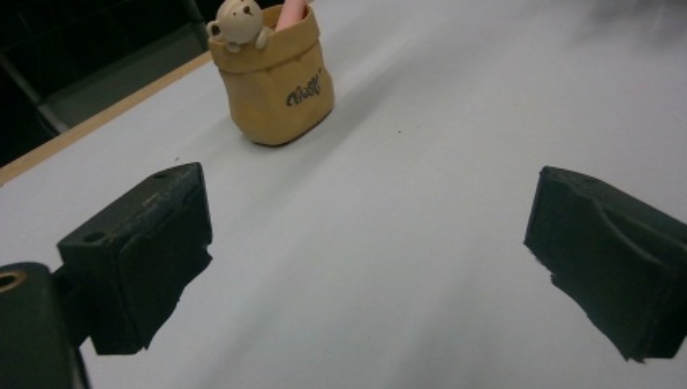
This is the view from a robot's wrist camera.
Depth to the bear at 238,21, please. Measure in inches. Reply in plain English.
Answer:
The bear at 238,21 appears at a camera distance of 8.0 inches.
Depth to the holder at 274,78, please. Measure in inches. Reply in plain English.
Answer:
The holder at 274,78 appears at a camera distance of 9.3 inches.
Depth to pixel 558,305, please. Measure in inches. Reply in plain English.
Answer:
Pixel 558,305 appears at a camera distance of 5.7 inches.
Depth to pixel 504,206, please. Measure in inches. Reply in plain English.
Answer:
Pixel 504,206 appears at a camera distance of 7.3 inches.
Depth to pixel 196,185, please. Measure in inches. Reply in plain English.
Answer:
Pixel 196,185 appears at a camera distance of 3.5 inches.
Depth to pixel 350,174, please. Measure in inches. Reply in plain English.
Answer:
Pixel 350,174 appears at a camera distance of 9.0 inches.
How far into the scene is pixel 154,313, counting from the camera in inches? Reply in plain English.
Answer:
In this image, the depth of pixel 154,313 is roughly 2.9 inches.
